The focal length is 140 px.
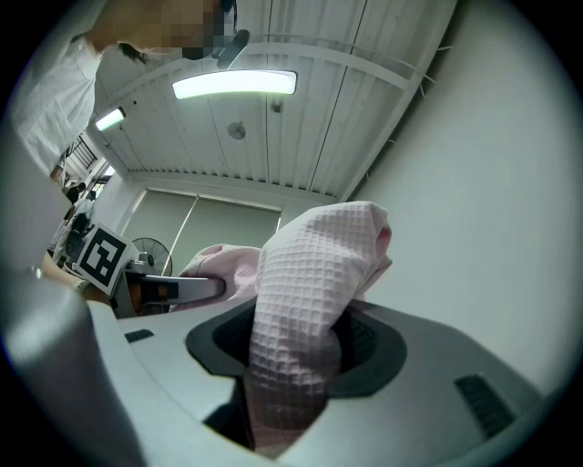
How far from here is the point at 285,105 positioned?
1096 millimetres

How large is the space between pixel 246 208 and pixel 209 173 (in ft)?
3.09

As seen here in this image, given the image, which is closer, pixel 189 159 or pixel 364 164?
pixel 364 164

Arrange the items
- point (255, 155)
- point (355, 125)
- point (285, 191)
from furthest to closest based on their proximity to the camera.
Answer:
1. point (285, 191)
2. point (255, 155)
3. point (355, 125)

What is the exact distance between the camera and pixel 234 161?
72.70 inches

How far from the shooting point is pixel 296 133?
1371mm

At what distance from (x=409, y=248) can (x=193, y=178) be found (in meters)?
3.14

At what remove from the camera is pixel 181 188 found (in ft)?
6.98

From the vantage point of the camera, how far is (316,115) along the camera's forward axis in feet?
3.78

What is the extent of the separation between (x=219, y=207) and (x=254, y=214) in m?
0.65

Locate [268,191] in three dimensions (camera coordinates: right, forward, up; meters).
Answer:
(-0.393, 2.103, 0.607)

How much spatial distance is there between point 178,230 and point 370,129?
9.900 feet

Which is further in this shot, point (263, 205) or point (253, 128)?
point (263, 205)

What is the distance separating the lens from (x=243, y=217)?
213.7cm

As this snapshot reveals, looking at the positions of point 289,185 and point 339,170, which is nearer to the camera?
point 339,170

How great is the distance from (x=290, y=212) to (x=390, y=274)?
5.075ft

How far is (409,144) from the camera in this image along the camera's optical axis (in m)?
0.86

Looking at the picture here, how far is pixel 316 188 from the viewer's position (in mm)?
2124

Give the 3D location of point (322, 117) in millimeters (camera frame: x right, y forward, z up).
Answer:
(303, 1157, 1158)

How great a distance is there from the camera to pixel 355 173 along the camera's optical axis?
1.53 metres

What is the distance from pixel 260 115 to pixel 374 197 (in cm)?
153.7

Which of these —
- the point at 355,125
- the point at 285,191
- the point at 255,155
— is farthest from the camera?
the point at 285,191

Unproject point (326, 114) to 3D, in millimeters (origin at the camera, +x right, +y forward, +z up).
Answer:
(336, 1124, 1169)
